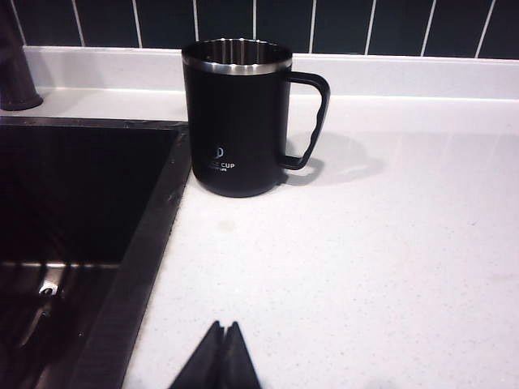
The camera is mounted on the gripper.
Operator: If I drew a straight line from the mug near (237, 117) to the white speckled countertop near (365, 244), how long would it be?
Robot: 0.130 m
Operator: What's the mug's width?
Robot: 0.106 m
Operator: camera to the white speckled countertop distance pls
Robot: 0.268 m
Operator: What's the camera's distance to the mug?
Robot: 0.266 m
